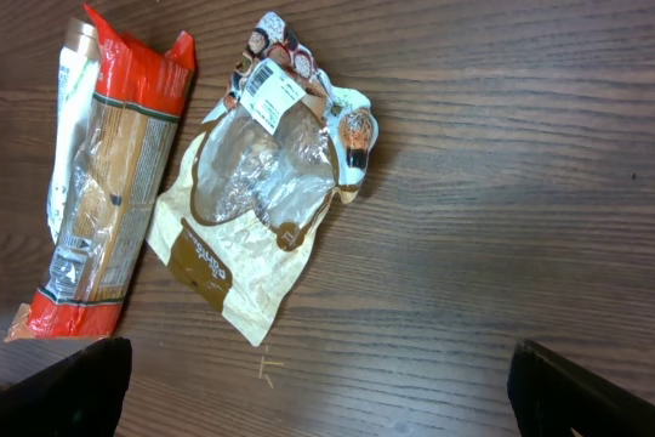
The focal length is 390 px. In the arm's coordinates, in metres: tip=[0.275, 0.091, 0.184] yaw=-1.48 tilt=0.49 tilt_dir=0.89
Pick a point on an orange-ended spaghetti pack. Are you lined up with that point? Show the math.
Orange-ended spaghetti pack: pixel (138, 102)
Spot straight below the gripper: (419, 242)
Gap right in the image ~ -0.209 m
Gap up in the image ~ 0.103 m
Image right, in the arm's axes = (cos(yaw), sin(yaw)) = (cos(-1.48), sin(-1.48)) = (0.091, -0.996)
Image up, in the arm's axes = (-sin(yaw), cos(yaw)) = (0.996, 0.091)
Move = gap right * image right + gap up * image up = -0.209 * (0.091, -0.996) + 0.103 * (0.996, 0.091) = (0.084, 0.218) m
Goal = tip + move = (0.275, 0.091) + (0.084, 0.218) = (0.359, 0.309) m
Length of the move = sqrt(0.084**2 + 0.218**2) = 0.234 m
Lined up (within 0.02 m)? 0.234 >= 0.02, so no
